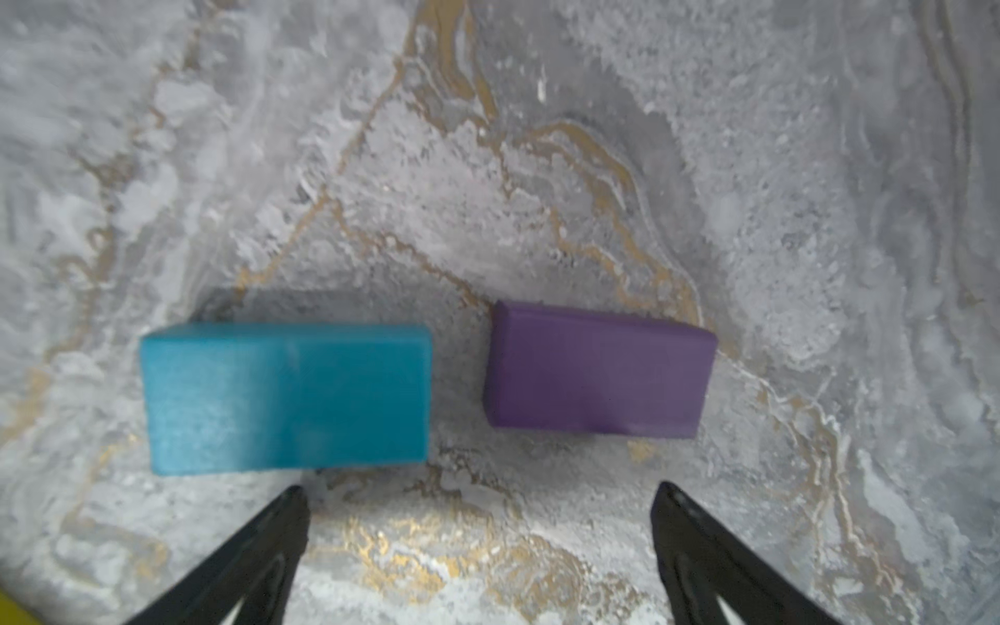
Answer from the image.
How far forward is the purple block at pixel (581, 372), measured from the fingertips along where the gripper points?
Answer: 1.3 cm
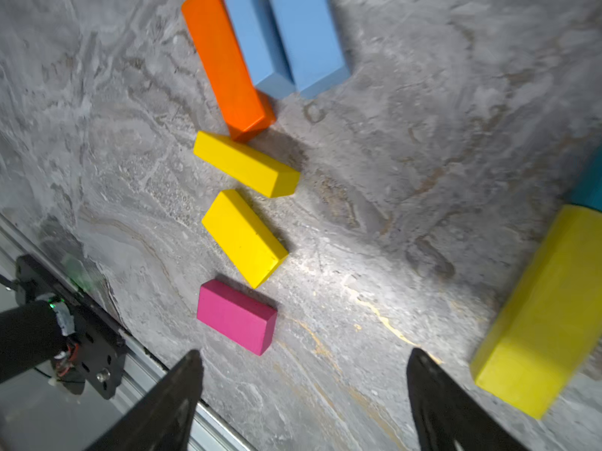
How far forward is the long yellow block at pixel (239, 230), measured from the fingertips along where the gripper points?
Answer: 8.7 cm
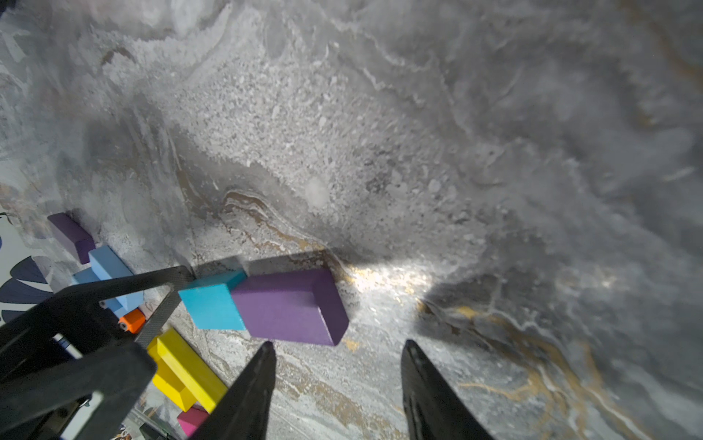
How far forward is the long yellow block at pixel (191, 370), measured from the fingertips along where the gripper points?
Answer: 7.7 cm
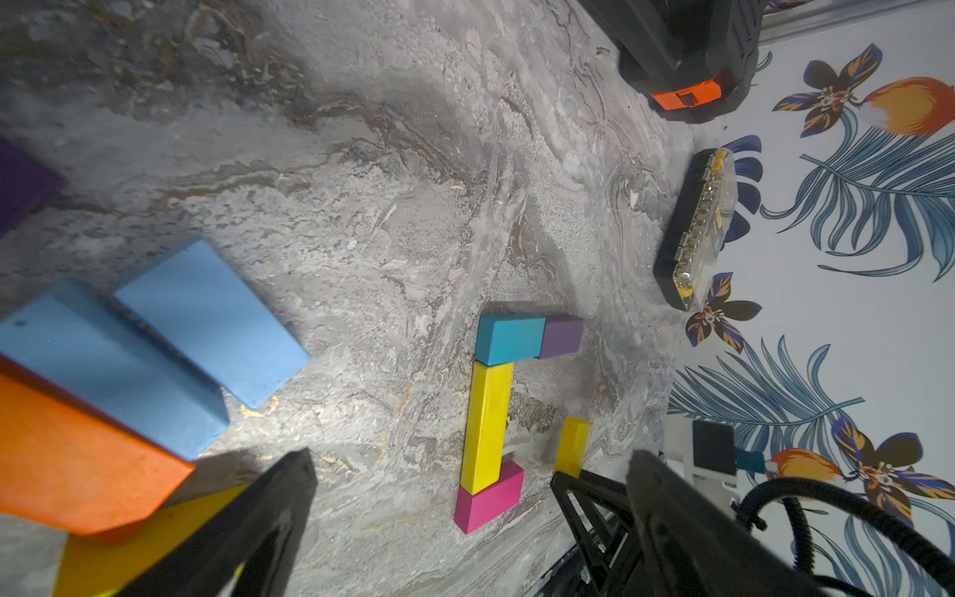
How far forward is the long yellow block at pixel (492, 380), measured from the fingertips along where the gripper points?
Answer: 11.5 cm
